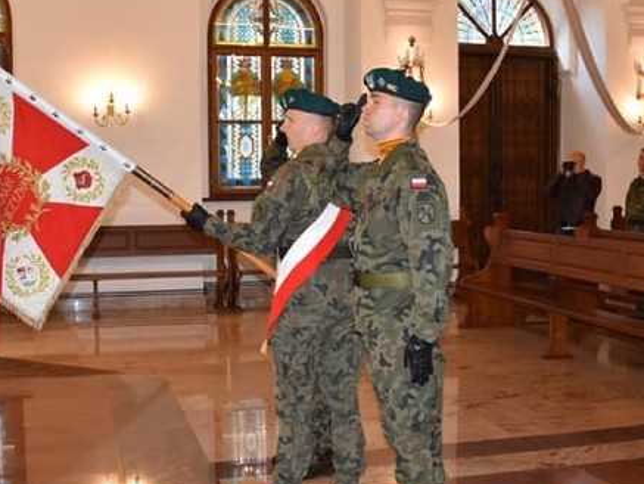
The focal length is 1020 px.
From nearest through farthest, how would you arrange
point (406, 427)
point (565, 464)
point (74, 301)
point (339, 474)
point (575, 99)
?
1. point (406, 427)
2. point (339, 474)
3. point (565, 464)
4. point (74, 301)
5. point (575, 99)

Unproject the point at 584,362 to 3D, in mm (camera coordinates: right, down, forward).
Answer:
(1773, 812, 6856)

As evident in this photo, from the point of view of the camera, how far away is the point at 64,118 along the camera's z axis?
3933 millimetres

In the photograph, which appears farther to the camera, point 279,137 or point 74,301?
point 74,301

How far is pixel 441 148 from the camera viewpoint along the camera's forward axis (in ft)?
35.1

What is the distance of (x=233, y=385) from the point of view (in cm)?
612

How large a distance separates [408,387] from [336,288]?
60cm

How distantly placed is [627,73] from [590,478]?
7.87 meters

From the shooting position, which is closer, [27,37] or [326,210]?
[326,210]

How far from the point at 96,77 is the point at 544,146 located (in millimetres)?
5323

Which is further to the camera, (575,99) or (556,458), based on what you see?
(575,99)

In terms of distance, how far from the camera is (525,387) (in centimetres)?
606

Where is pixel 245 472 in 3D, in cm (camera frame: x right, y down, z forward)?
(-33, 99, 436)

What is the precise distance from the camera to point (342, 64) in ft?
35.8

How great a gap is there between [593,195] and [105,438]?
6.58 m

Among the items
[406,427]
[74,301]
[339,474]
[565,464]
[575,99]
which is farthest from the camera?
[575,99]

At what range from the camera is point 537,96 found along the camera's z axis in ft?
39.5

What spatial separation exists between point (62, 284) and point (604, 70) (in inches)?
335

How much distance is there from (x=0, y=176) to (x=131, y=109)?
5.90 m

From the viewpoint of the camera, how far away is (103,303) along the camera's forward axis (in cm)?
969

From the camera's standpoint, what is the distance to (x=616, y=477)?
4283 millimetres

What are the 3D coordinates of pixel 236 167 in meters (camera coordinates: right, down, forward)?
(-0.89, -0.78, 10.73)

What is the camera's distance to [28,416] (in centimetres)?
519
